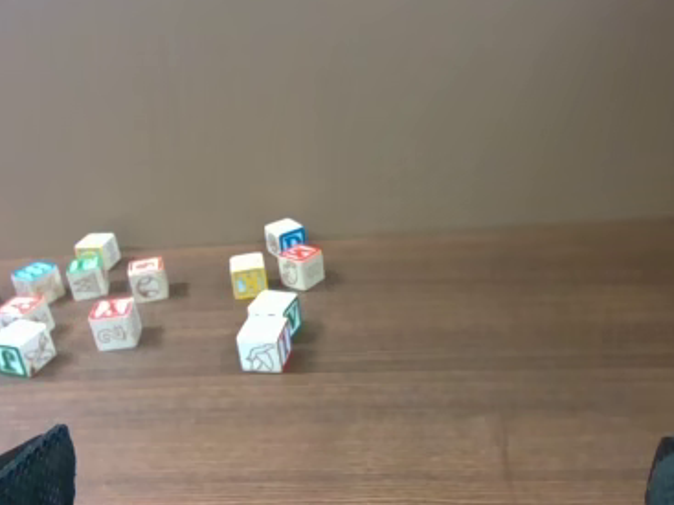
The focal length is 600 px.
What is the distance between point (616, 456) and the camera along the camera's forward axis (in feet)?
1.073

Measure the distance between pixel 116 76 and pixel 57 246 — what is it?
20.9cm

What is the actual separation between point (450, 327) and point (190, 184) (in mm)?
319

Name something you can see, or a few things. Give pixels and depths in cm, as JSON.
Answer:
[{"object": "red-faced cube", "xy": [303, 267], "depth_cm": 53.1}, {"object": "plain wall", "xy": [368, 67], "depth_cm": 55.9}, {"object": "cream cubes", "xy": [265, 344], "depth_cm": 42.2}]

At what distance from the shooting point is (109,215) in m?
0.646

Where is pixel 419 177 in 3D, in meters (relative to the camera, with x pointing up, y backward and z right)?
(0.077, -0.605, 0.085)

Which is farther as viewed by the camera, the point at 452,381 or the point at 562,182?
the point at 562,182

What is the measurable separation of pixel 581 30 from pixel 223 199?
15.19 inches

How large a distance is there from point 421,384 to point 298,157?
11.44 inches

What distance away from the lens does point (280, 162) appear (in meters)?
0.608

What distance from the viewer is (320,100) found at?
0.577 meters

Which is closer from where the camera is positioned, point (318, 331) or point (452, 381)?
point (452, 381)

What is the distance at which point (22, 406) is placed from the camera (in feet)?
1.394

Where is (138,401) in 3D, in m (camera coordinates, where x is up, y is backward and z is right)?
(-0.102, -0.416, -0.136)

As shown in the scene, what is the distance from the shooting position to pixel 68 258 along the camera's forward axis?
2.158 feet

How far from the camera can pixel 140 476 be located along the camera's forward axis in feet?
1.157

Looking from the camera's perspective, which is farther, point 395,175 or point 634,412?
point 395,175

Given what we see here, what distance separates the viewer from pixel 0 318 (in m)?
0.495
